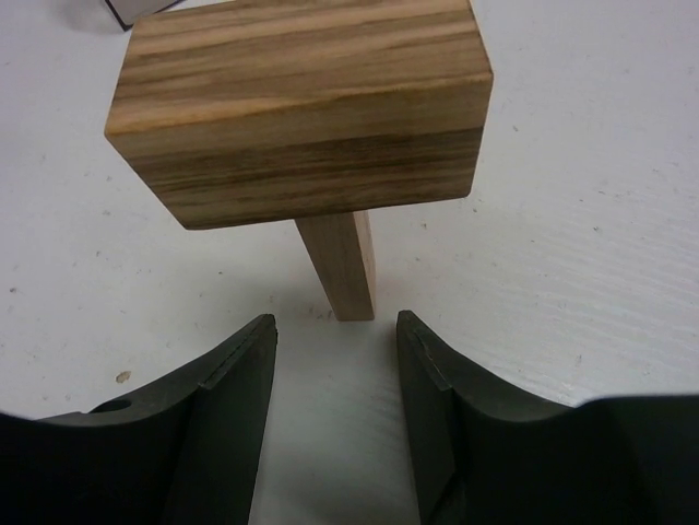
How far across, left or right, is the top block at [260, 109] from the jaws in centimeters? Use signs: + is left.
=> 0.8
